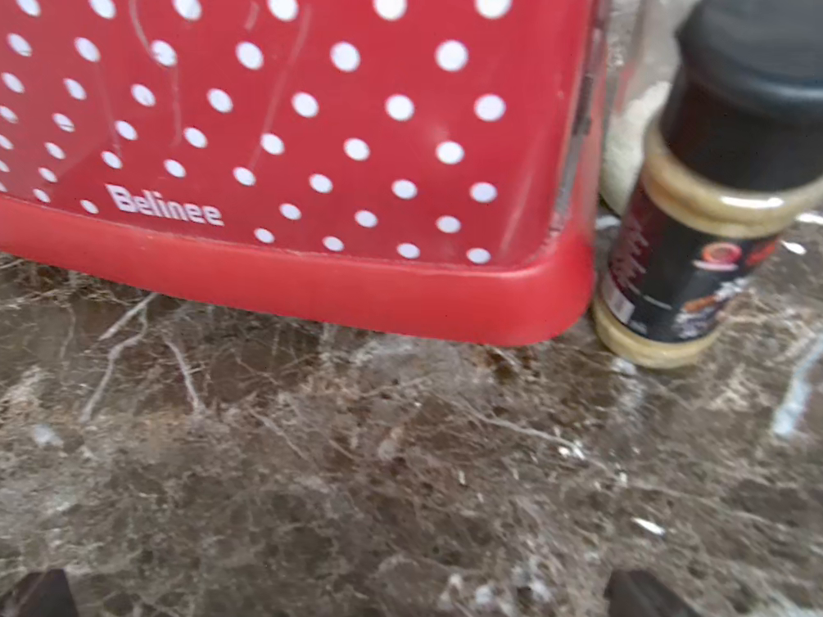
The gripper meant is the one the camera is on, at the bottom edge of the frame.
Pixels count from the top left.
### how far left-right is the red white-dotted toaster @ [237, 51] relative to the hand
left 24 millimeters

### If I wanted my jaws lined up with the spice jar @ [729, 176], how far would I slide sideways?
right 85 millimeters

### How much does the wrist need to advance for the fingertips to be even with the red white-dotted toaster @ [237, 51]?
80 millimeters

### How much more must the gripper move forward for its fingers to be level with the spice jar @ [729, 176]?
54 millimeters

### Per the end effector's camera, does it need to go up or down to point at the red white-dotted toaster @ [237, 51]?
up

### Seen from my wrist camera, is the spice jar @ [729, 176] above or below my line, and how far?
up 54 millimeters

